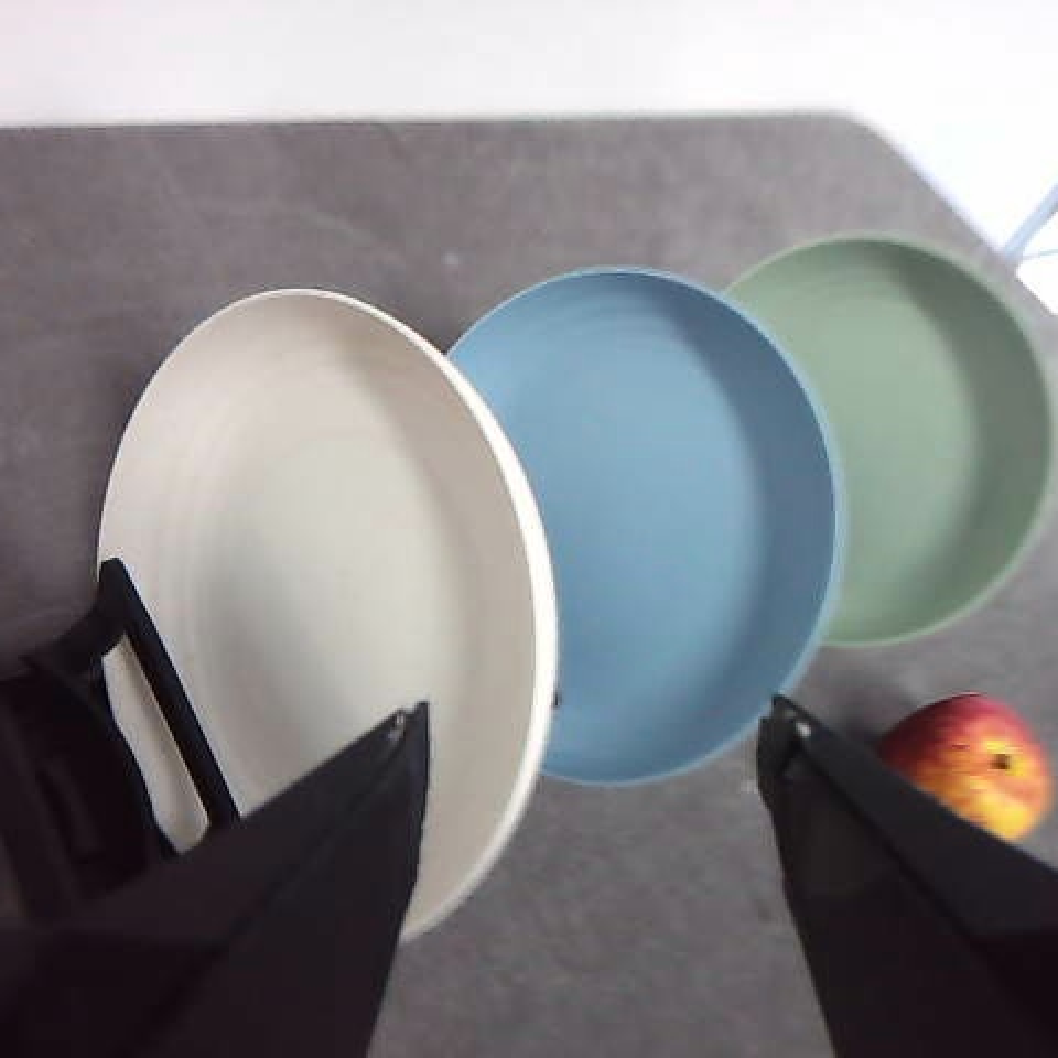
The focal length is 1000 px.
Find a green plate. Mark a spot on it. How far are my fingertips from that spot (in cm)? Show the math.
Where the fingertips would meet: at (597, 732), depth ~ 13.3 cm
Green plate: at (918, 362), depth ~ 47.4 cm
Forward = object depth - fingertip depth = 47.4 - 13.3 = 34.1 cm
Right of the fingertips ~ 15.1 cm
Down from the fingertips ~ -10.6 cm
Straight-line distance = sqrt(forward**2 + right**2 + down**2) = sqrt(34.1**2 + 15.1**2 + (-10.6)**2) = 38.8 cm
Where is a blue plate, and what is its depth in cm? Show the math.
Position in the image: (666, 435)
Edge pixels: (611, 269), (719, 749)
Size in pixels = sqrt((719 - 611)**2 + (749 - 269)**2) = 492 px
Real size ~ 18.6 cm
Depth = focal length * real size / size in pixels = 1000 * 18.6 / 492 = 37.8 cm
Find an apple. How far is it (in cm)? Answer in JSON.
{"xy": [966, 748], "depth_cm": 46.6}
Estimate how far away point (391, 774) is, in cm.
9.7
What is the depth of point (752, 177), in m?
0.823
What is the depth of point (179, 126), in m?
0.590
